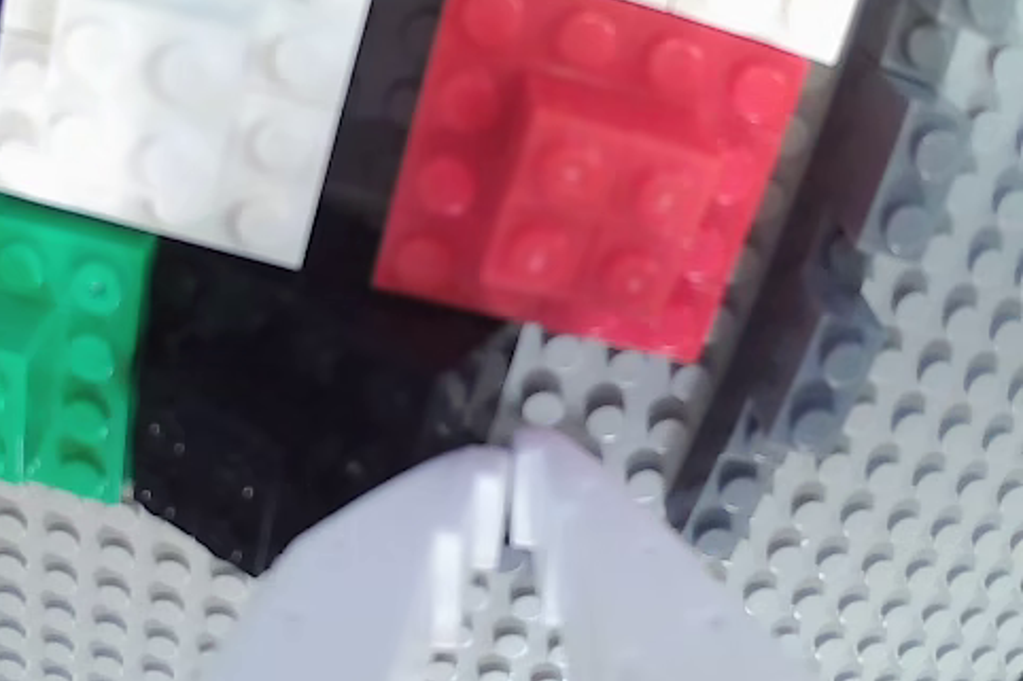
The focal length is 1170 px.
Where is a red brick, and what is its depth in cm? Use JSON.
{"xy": [588, 179], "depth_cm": 9.0}
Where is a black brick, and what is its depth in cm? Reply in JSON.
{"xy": [283, 412], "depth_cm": 11.1}
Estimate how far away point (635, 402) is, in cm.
13.8
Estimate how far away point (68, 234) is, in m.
0.104
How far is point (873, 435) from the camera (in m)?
0.136
